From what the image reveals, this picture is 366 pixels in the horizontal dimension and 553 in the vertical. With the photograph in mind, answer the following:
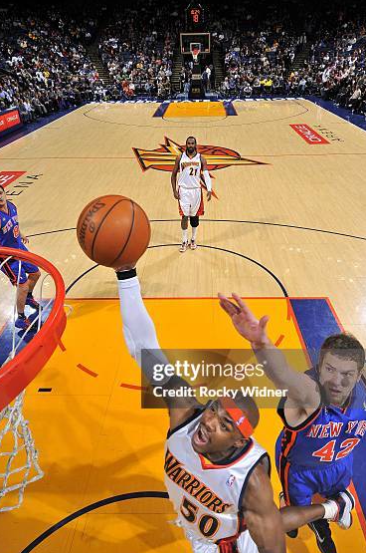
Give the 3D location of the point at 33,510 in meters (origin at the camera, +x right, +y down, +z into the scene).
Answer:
(-1.01, 1.58, 2.96)

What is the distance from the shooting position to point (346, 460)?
2676 mm

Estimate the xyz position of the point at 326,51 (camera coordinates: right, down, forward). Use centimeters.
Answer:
(782, -1222, 2353)

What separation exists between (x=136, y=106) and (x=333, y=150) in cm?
1090

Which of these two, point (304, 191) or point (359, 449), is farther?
point (304, 191)

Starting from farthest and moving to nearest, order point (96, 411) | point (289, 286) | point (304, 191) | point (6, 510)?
point (304, 191)
point (289, 286)
point (96, 411)
point (6, 510)

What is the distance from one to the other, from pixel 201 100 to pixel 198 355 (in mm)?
18522

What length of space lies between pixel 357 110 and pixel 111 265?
55.8 ft

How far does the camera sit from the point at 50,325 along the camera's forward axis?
7.91ft

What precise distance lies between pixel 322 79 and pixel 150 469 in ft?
71.5

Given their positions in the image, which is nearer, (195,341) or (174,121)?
(195,341)

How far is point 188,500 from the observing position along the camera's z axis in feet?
6.75

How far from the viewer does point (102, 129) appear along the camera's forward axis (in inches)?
590

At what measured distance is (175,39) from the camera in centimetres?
2618

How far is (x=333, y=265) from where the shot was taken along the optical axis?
5.92 meters

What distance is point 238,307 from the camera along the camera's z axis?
6.23ft

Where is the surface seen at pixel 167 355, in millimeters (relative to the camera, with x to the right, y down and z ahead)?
(-151, 773, 4271)

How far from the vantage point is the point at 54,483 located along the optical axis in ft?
10.3

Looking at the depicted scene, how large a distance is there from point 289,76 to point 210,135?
11983mm

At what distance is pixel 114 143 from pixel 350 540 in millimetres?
11988

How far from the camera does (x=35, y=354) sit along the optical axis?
223cm

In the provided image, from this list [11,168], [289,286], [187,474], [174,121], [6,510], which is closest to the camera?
[187,474]

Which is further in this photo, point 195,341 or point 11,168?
point 11,168
